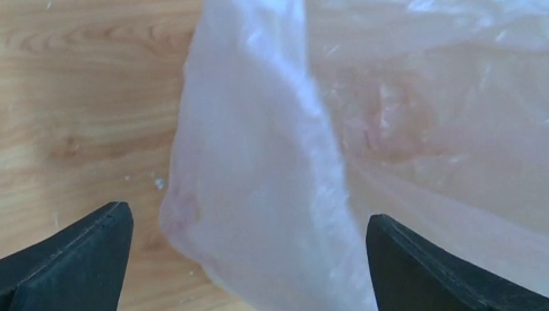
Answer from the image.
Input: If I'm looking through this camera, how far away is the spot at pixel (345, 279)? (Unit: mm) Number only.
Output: 196
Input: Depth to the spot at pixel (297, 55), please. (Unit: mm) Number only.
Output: 199
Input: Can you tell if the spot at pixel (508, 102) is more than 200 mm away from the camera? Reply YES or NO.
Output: YES.
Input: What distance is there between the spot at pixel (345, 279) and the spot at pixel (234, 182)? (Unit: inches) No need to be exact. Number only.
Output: 3
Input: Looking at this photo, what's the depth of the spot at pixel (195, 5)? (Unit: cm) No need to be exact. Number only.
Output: 50
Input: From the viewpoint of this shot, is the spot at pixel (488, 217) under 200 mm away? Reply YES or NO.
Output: NO.
